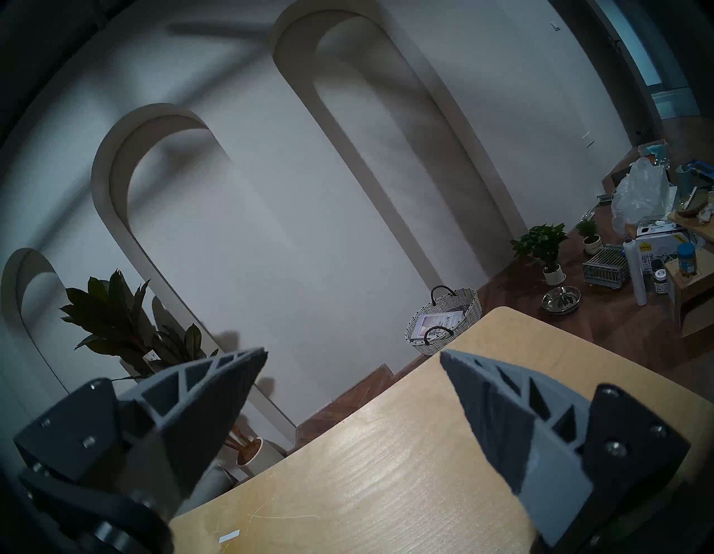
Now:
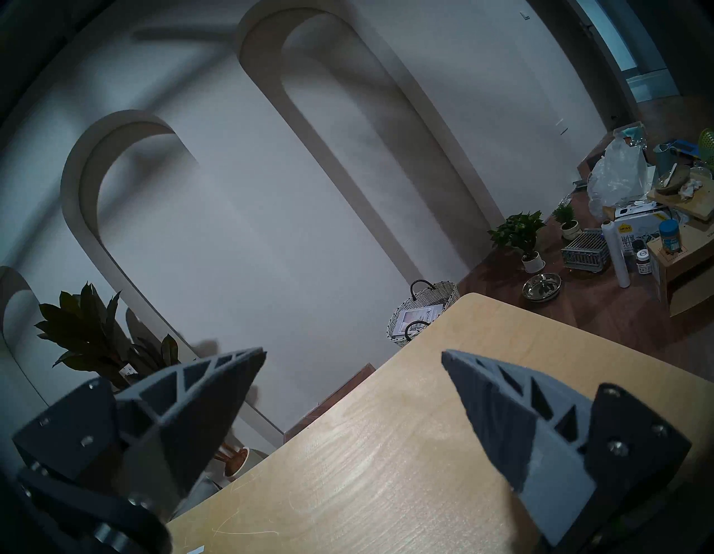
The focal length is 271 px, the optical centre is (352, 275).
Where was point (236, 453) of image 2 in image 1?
[249, 443]
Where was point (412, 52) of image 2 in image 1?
[444, 60]
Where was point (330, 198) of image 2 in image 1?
[357, 200]
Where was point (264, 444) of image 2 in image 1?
[278, 436]
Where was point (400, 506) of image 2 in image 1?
[438, 493]
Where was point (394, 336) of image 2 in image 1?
[412, 339]
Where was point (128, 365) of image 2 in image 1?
[152, 352]
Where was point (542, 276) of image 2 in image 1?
[562, 289]
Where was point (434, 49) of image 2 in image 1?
[466, 57]
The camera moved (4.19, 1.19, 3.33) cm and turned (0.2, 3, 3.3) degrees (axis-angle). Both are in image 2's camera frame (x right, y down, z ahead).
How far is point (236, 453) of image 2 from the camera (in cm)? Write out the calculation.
In image 1: (249, 443)
Lens distortion: too large to triangulate
Estimated depth ~ 146.5 cm
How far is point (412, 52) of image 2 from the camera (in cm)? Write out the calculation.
In image 1: (444, 60)
Lens distortion: too large to triangulate
Estimated depth ~ 147.5 cm
